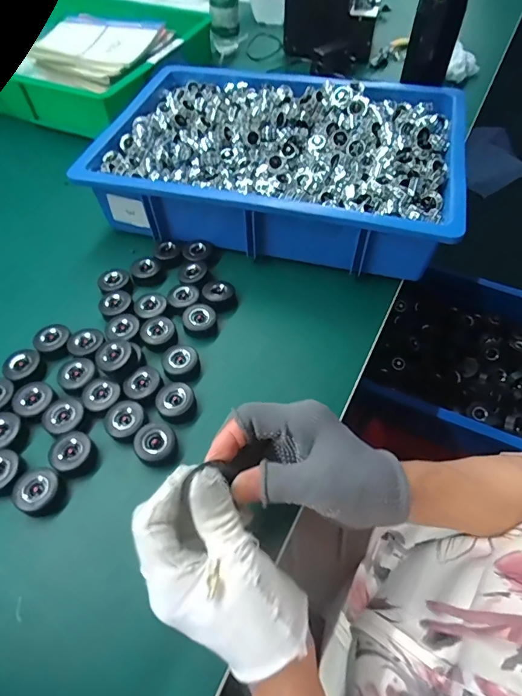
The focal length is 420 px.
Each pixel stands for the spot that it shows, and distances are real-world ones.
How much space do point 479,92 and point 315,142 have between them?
0.463 m

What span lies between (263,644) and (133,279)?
0.397m

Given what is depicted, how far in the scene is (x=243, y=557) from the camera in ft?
0.800

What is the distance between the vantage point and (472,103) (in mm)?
798

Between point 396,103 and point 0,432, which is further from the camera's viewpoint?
point 396,103

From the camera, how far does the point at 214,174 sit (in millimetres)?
535

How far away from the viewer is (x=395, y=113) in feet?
1.762

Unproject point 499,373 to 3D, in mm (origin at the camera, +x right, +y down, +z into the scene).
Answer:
(391, 42, 686)

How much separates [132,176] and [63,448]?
1.022ft

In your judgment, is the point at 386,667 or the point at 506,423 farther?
the point at 506,423

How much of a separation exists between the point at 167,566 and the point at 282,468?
9.2cm

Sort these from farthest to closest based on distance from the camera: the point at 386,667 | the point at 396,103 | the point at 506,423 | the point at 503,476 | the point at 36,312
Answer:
the point at 506,423
the point at 396,103
the point at 36,312
the point at 503,476
the point at 386,667

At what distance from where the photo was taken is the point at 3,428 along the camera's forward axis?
1.262 feet

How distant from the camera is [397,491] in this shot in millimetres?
287

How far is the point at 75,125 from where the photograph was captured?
67.3cm

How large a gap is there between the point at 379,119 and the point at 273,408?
1.407 ft

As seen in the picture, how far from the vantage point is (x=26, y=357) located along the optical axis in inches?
16.92

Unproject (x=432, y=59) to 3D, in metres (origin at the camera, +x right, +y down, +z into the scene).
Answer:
(0.241, -0.404, 0.586)

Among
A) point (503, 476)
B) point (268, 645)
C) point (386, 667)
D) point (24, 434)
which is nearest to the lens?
point (268, 645)

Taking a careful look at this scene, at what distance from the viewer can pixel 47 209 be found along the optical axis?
0.578 metres

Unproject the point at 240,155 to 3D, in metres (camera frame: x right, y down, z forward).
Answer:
(-0.027, -0.255, 0.554)

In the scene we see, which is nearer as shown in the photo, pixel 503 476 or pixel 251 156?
pixel 503 476

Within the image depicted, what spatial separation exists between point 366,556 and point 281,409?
24.0cm
